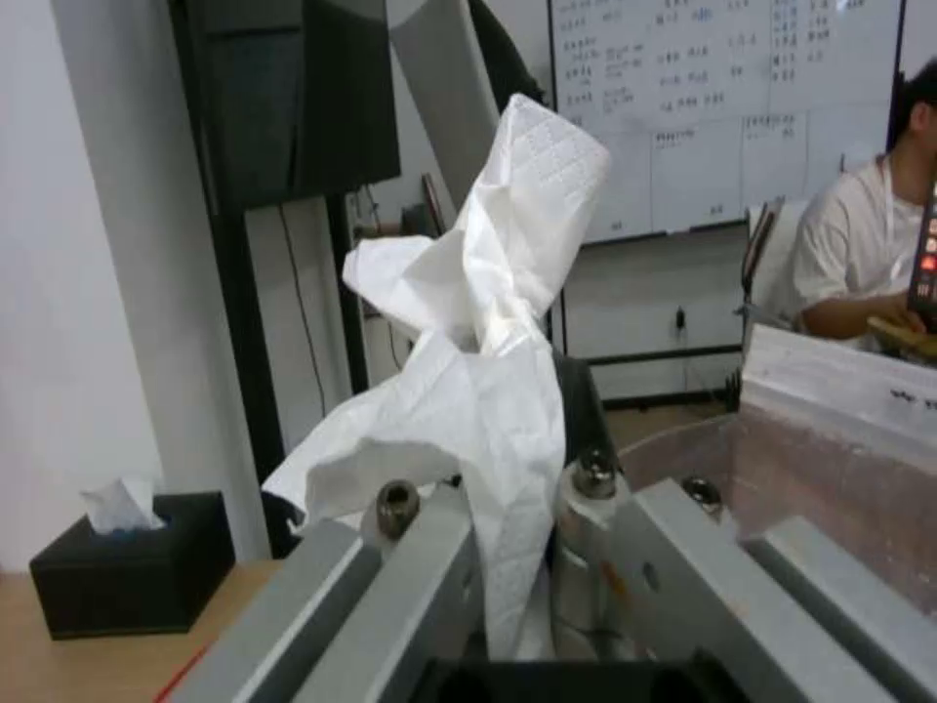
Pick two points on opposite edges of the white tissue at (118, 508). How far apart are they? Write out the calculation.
Real size ≈ 9.1 cm
Edge pixels: (88, 517), (151, 500)
Size in the image = √((151 − 88)² + (517 − 500)²) = 65 px
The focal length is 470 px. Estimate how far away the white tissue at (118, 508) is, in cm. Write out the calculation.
Depth = focal length × real size / size in the image = 470 × 9.1 / 65 = 65.8 cm
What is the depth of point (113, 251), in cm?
65.7
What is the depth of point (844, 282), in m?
1.555
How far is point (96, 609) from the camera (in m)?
0.615
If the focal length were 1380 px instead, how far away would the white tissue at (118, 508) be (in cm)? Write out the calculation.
Depth = focal length × real size / size in the image = 1380 × 9.1 / 65 = 193.2 cm
